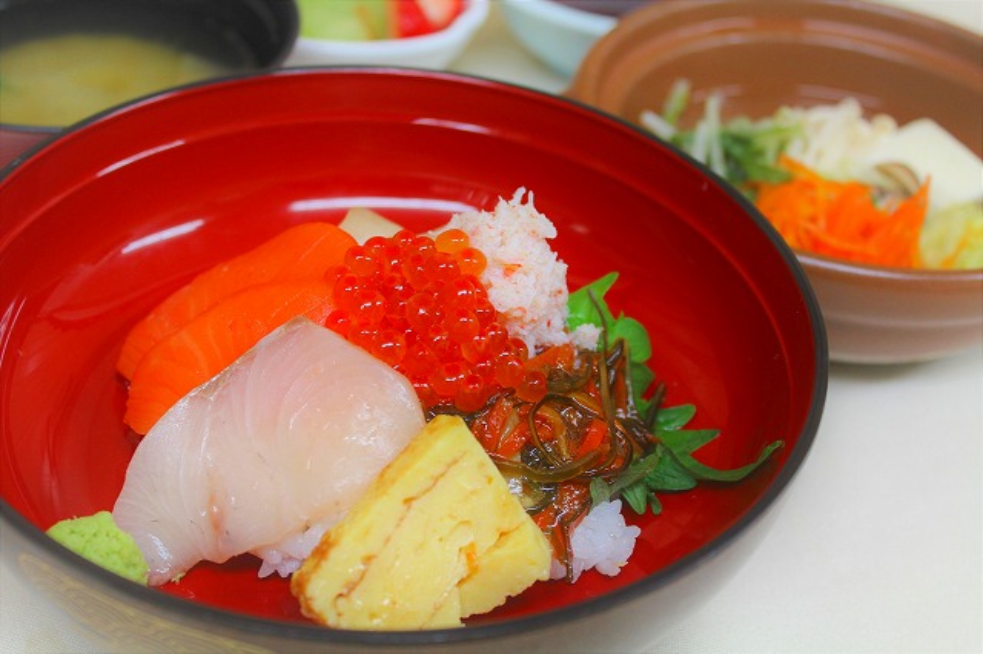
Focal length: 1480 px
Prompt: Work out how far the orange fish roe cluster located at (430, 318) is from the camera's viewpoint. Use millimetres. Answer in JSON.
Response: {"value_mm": 307}

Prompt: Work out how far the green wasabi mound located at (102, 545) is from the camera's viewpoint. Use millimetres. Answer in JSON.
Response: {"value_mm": 277}

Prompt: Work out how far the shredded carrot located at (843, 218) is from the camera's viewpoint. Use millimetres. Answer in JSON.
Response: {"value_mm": 409}

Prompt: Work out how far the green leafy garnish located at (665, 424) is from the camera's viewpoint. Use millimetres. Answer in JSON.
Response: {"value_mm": 330}

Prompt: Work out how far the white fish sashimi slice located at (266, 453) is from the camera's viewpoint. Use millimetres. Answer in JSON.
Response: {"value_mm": 288}

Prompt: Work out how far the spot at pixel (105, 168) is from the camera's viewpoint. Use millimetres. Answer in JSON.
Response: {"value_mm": 347}

